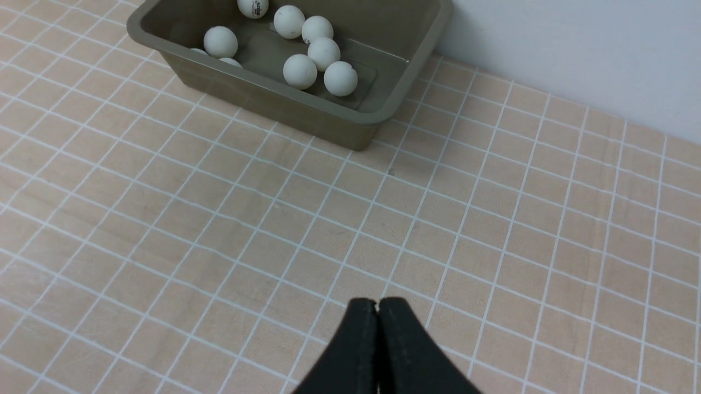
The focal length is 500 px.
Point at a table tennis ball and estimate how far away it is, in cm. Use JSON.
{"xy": [339, 75], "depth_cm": 57.4}
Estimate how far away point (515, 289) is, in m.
0.48
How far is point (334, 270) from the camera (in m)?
0.48
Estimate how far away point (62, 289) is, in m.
0.46
